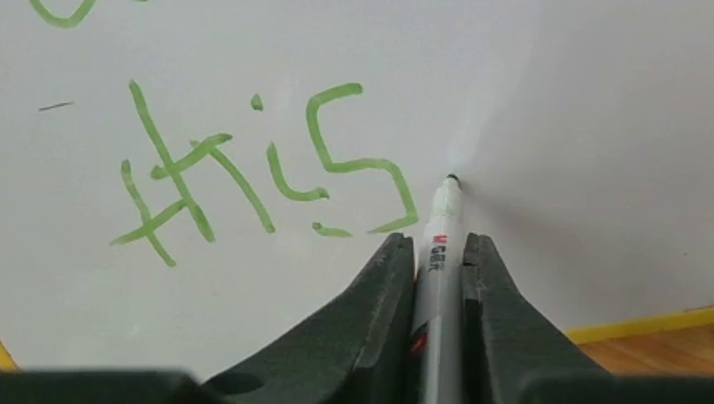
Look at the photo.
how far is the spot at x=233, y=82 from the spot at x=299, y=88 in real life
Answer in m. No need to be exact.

roughly 0.02 m

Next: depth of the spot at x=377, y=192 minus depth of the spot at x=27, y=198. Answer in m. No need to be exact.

roughly -0.03 m

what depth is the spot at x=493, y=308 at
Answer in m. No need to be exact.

roughly 0.10 m

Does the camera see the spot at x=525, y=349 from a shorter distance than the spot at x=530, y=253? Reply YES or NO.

YES

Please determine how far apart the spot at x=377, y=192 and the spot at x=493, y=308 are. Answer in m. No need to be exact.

roughly 0.10 m

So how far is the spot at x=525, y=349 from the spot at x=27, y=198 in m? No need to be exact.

roughly 0.19 m

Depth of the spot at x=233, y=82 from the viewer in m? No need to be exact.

roughly 0.19 m

